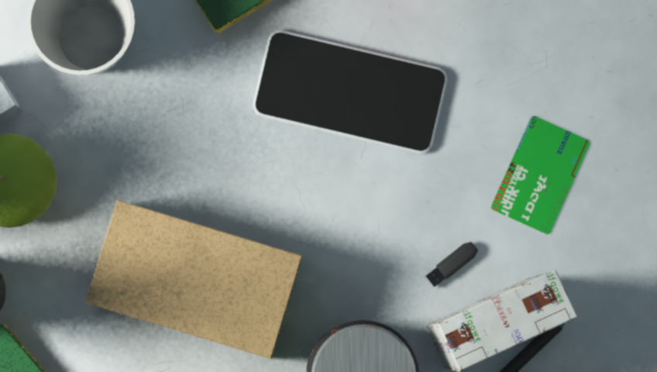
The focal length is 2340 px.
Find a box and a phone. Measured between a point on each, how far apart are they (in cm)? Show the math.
Box: at (194, 279), depth ≈ 186.4 cm
Phone: at (350, 91), depth ≈ 193.8 cm
Difference in the image plane ≈ 19.7 cm
Depth difference = 193.8 − 186.4 = 7.4 cm
Distance = √(difference in the image plane² + depth difference²) = √(19.7² + 7.4²) = 21.0 cm
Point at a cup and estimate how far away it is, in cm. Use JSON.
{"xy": [80, 32], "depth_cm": 194.2}
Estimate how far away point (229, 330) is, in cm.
186.1
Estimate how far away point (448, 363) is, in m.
1.84
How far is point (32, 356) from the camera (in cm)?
192.1
